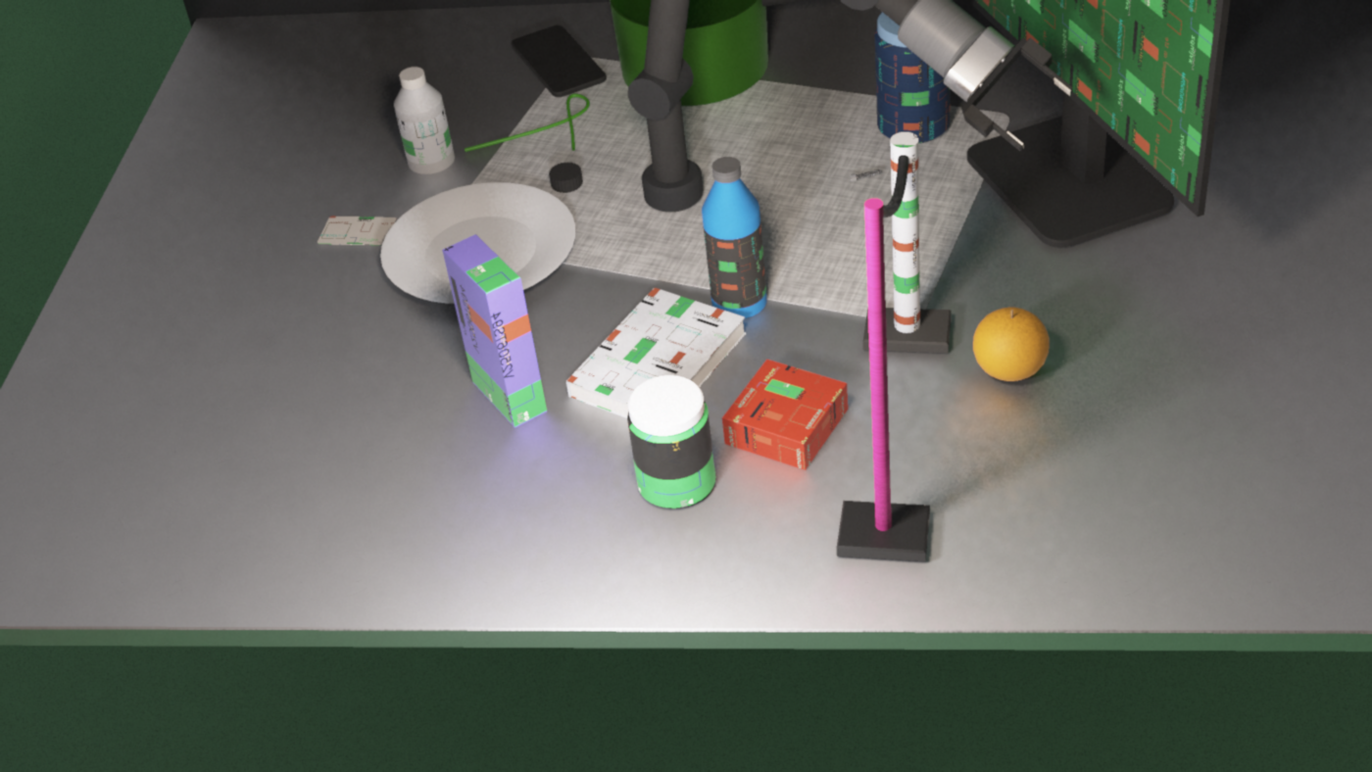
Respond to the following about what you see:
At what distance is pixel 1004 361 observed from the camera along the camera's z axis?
185.9 cm

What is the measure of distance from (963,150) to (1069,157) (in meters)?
0.14

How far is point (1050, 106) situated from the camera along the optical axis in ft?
7.43

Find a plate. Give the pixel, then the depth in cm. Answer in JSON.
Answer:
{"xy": [489, 214], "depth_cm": 219.6}

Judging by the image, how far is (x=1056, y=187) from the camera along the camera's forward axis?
2121mm

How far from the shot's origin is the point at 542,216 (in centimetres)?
217.2

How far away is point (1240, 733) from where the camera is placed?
8.103 ft

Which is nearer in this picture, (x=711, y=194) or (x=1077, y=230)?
(x=711, y=194)

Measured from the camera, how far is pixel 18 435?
1986 millimetres

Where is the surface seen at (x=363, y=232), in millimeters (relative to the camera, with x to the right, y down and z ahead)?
(-390, -185, 2201)

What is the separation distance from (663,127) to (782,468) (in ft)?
1.58

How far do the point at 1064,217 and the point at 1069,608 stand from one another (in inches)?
22.61

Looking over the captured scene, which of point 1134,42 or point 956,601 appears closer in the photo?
point 956,601

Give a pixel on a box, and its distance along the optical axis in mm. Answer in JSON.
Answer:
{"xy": [495, 329], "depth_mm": 1829}

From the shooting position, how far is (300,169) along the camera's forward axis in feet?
7.59

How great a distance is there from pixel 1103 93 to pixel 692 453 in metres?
0.63

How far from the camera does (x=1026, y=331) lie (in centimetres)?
185.7

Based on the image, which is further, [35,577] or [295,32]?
[295,32]

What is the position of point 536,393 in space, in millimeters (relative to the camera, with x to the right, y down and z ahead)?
(-157, 8, 1910)
